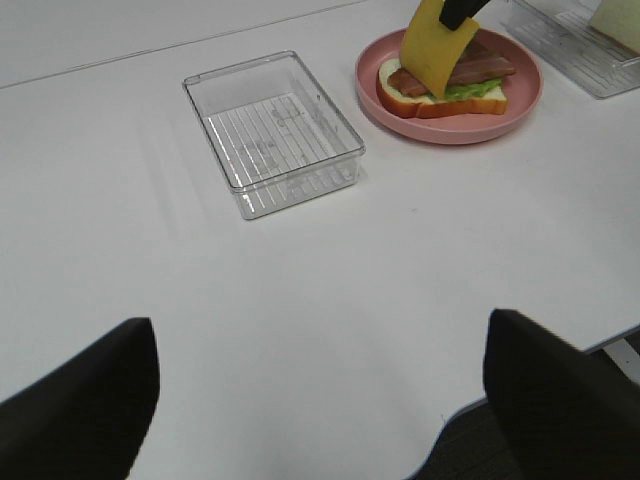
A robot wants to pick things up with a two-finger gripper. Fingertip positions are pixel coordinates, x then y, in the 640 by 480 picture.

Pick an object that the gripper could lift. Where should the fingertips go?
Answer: [[298, 112], [334, 98]]

